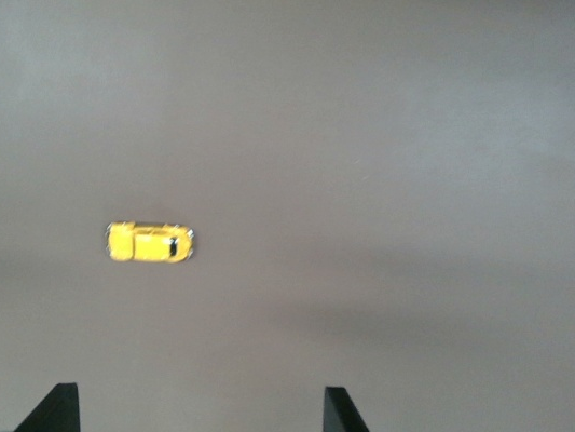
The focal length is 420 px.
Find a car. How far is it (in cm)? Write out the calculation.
Location: (150, 243)
Opposite edges: (106, 240), (193, 244)
Span in the image = √((193 - 106)² + (244 - 240)²) = 87 px
Actual span ≈ 10.9 cm
Depth = focal length × actual span / span in the image = 420 × 10.9 / 87 = 52.6 cm
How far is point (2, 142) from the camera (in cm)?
51.7
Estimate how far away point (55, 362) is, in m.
0.590
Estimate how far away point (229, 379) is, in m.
0.593
